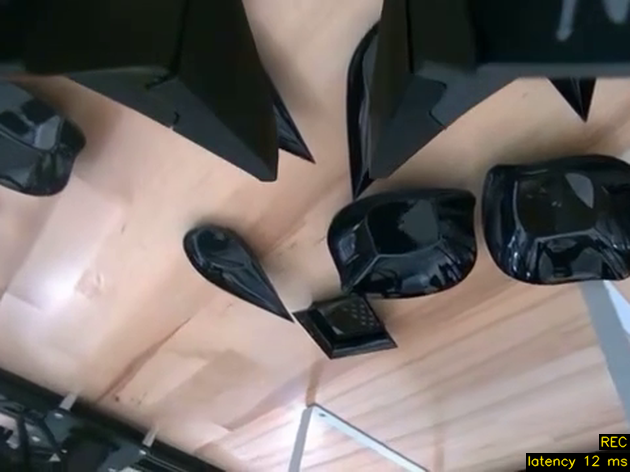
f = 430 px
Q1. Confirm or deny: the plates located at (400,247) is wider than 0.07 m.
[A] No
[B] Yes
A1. B

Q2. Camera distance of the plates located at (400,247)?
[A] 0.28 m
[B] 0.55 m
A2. A

